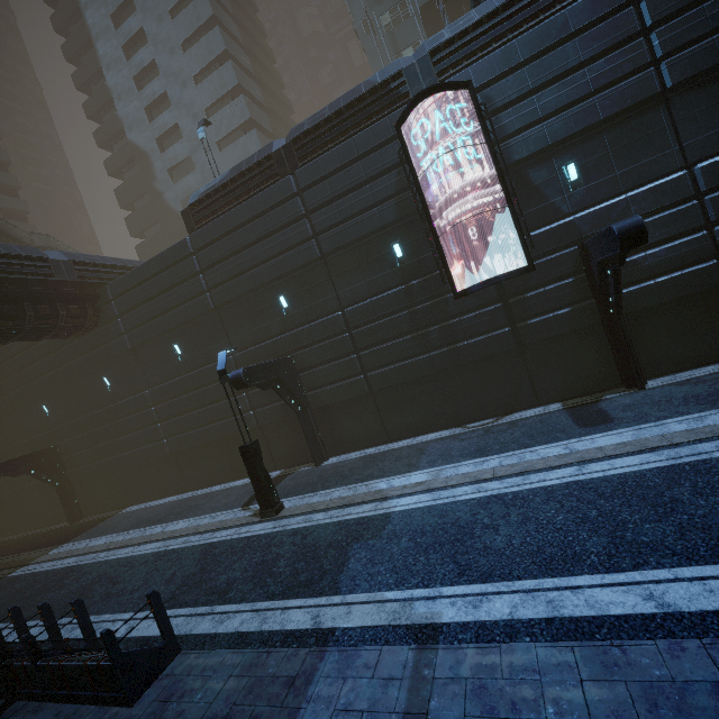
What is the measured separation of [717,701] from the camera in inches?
130

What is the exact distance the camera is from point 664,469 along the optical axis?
695cm

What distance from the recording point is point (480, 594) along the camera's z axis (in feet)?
18.1

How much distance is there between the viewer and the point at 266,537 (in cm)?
1025

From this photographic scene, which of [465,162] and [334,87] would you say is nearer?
[465,162]

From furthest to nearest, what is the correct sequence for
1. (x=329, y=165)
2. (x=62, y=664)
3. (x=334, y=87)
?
(x=334, y=87) > (x=329, y=165) > (x=62, y=664)

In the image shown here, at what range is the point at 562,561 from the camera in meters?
5.59

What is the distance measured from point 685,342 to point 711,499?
791 cm

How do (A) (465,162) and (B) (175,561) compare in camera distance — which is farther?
(A) (465,162)

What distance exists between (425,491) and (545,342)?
710cm

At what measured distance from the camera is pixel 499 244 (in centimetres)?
1298

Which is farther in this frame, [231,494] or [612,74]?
[231,494]

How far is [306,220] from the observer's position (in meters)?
14.9

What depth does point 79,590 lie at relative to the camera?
1129 cm

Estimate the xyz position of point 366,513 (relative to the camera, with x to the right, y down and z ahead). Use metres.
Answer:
(0.19, 4.09, 9.51)

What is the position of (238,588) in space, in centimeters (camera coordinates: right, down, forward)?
(-273, 517, 812)

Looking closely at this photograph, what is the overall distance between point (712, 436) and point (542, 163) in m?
9.43

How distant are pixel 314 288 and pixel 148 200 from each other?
99.9ft

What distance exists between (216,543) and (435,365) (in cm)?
960

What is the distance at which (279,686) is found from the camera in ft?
16.9

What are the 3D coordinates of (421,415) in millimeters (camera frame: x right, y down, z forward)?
(2537, 2262, 14625)

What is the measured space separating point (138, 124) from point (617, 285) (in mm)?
42084

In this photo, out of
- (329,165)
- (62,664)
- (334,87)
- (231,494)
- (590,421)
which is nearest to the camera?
(62,664)
